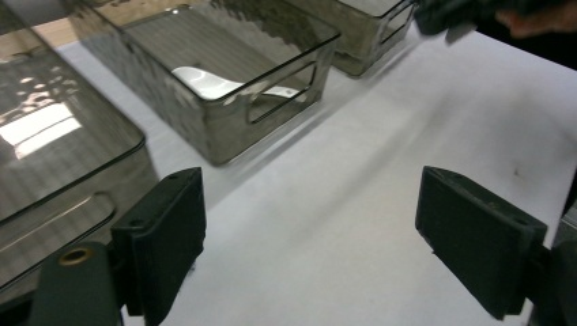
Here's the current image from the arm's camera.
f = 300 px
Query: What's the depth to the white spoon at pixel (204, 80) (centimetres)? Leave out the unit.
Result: 29.2
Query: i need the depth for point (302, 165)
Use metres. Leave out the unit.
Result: 0.269
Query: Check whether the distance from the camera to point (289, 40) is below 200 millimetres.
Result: No.
